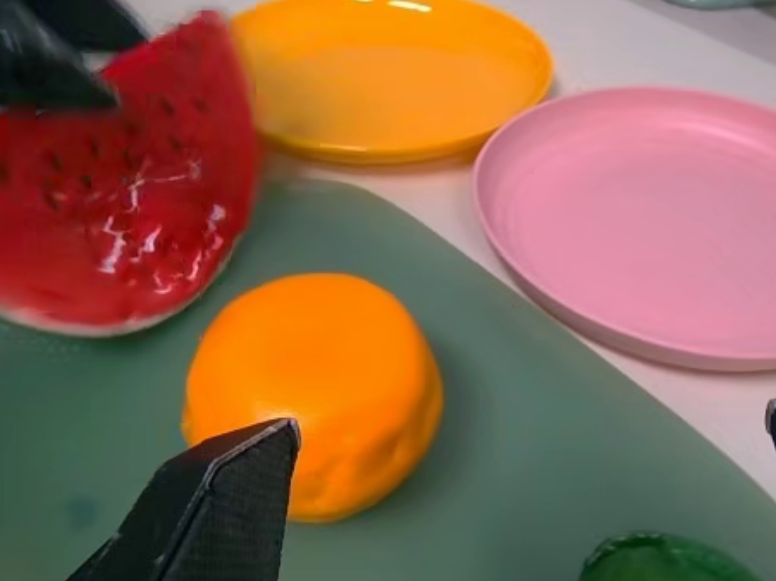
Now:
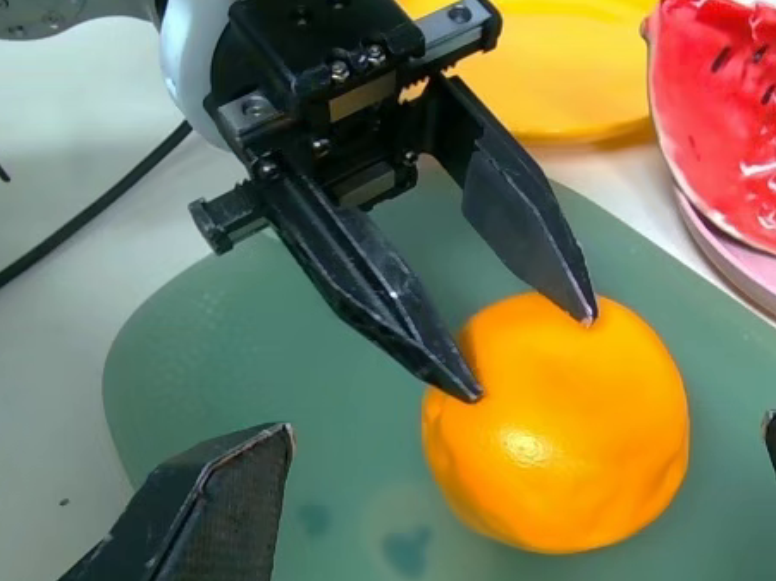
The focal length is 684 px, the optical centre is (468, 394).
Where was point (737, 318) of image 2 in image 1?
[532, 327]
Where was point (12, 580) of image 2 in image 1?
out of view
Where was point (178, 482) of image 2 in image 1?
on the gripper
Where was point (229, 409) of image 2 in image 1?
[12, 409]
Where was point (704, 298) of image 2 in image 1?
[504, 308]
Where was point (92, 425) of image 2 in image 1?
out of view
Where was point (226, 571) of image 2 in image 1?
on the gripper
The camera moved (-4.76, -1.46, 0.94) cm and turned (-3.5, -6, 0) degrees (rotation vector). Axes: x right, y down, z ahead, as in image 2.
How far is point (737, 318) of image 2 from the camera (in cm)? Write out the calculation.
Same point in image 1: (532, 327)
Lens distortion: small
Corrected for the turn = (532, 327) rotated by (3.5, 6, 0) degrees = (606, 283)
Shift in x = 606 - 737 = -131 px
Pixels from centre = 606 - 468 = 138 px
Depth = (focal length * move right - pixels from centre * move ahead) / shift = (684 * (-4.76) - 138 * 0.94) / (-131) = (-3255.84 - 129.72) / (-131) = -3385.56 / (-131) = 25.8 cm
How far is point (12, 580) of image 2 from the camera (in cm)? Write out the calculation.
Same point in image 1: out of view, so can't triangulate
Depth ~ 19.9 cm
